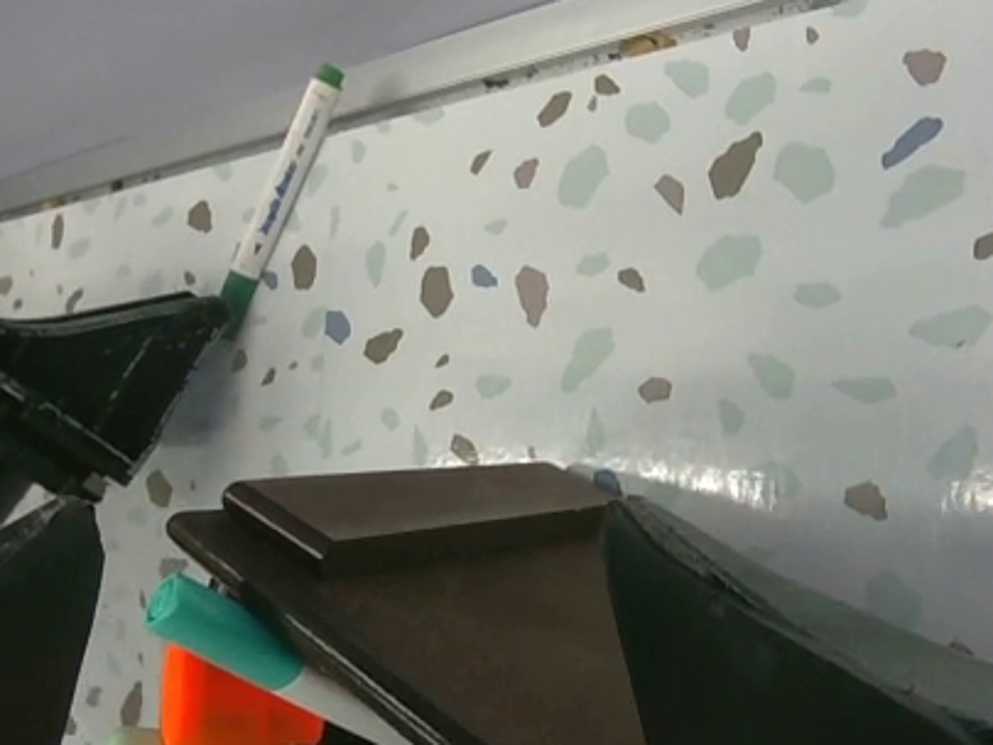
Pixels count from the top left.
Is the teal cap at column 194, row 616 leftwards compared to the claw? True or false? True.
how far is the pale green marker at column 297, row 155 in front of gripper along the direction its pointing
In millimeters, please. Estimated 249mm.
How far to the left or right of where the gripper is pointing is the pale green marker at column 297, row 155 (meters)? That's 0.024m left.
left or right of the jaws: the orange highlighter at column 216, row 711 That's left.
